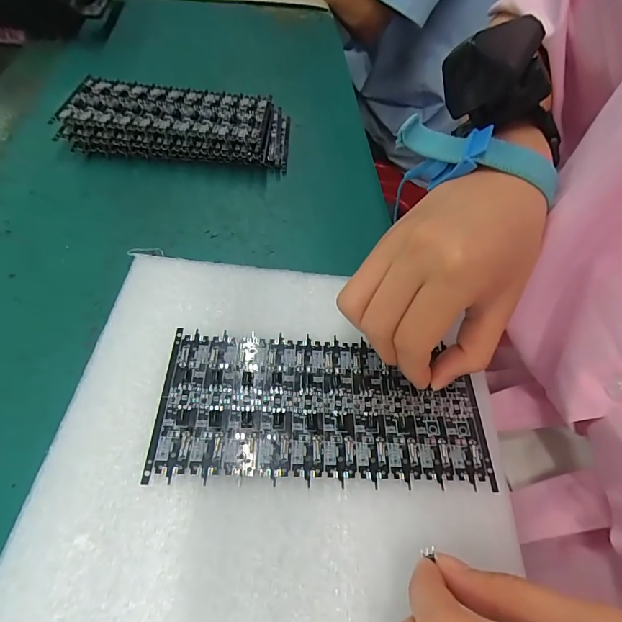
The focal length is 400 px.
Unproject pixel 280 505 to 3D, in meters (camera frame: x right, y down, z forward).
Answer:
(-0.014, 0.088, 0.181)

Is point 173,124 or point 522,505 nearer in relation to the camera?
point 522,505

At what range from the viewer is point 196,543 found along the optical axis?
0.171 meters

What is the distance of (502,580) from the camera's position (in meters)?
0.141

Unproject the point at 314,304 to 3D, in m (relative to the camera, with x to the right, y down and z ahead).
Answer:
(0.002, -0.004, 0.249)

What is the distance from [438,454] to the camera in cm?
19.8

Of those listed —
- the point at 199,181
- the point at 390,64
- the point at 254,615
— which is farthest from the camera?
the point at 390,64

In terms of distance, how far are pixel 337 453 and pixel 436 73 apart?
2.204 ft

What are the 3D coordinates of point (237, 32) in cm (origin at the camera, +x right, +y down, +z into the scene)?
(-8.6, -32.3, 46.5)

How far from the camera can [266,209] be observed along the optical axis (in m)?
0.309

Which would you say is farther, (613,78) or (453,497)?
(613,78)

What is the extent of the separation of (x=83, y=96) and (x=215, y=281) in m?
0.219

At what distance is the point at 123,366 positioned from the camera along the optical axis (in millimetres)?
214

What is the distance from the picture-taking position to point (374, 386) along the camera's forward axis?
216 millimetres

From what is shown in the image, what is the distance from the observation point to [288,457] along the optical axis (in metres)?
0.191

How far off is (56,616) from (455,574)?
0.499 ft

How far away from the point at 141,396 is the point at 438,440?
0.153m

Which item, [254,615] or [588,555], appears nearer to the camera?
[254,615]

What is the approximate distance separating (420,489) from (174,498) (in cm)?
11.2

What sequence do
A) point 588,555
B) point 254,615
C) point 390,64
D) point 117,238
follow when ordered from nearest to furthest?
point 254,615 → point 588,555 → point 117,238 → point 390,64

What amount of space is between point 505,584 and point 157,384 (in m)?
0.174

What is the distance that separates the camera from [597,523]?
21.1 centimetres

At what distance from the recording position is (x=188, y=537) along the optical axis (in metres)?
0.172
